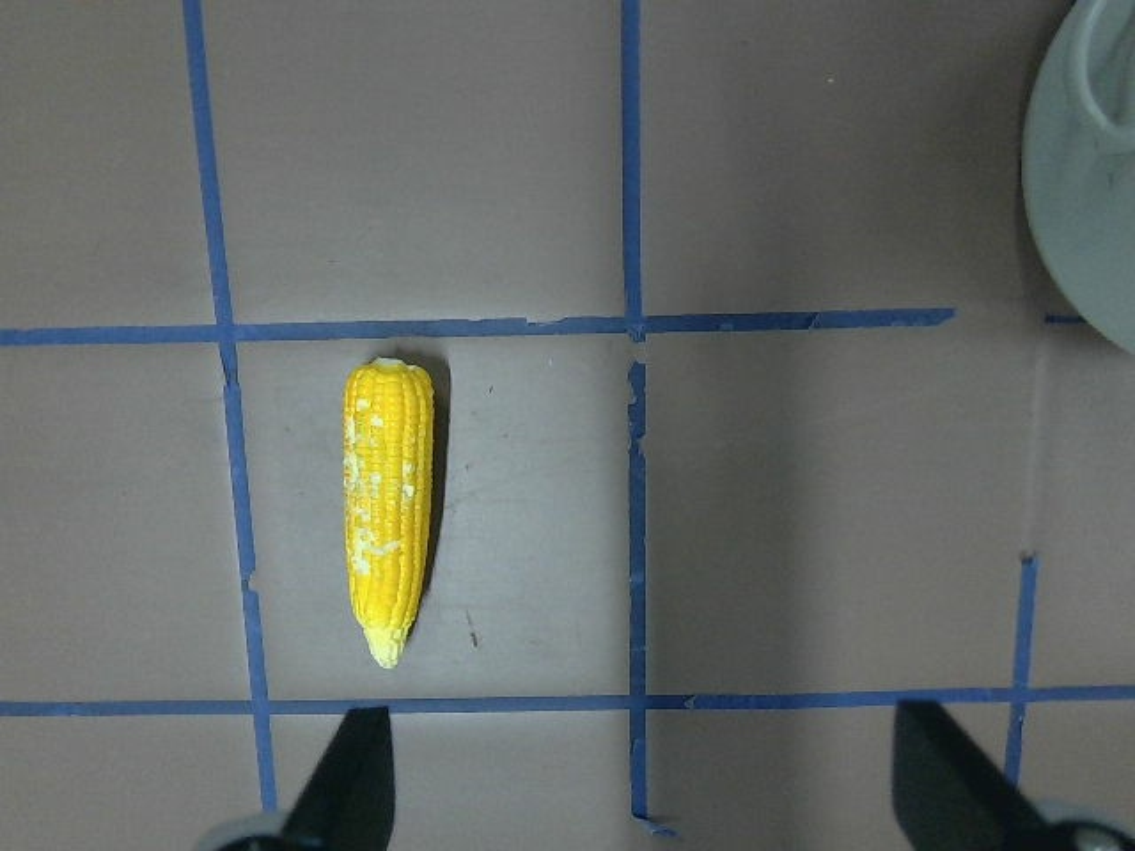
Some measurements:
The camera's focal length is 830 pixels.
- the corn at (387,399)_width: 0.045 metres
- lens-to-corn at (387,399) distance: 0.441 metres
- length of the corn at (387,399): 0.181 metres
